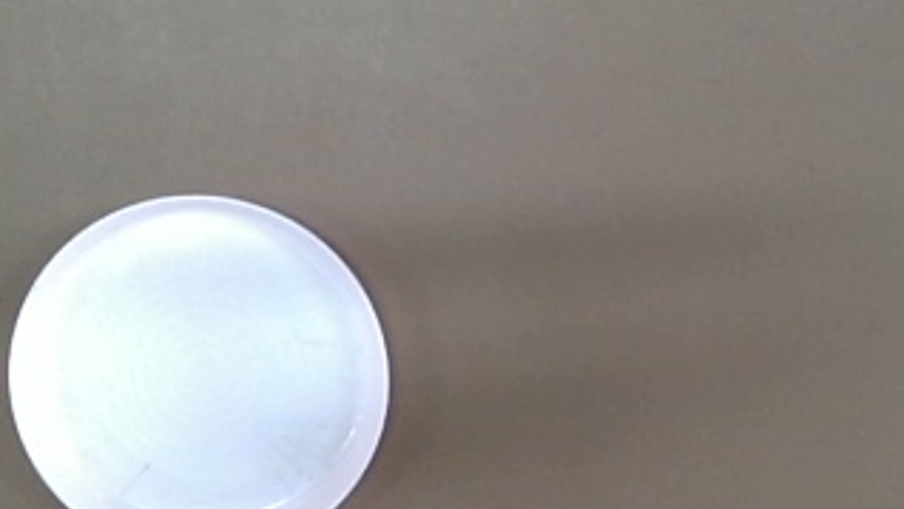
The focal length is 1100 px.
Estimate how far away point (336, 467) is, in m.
0.57
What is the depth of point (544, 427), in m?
0.58
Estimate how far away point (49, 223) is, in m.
0.54
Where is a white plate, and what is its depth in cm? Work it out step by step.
Position in the image: (200, 379)
Edge pixels: (9, 379), (390, 379)
Apparent size = 390 - 9 = 381 px
True size: about 18.9 cm
Depth = focal length * true size / apparent size = 1100 * 18.9 / 381 = 54.6 cm
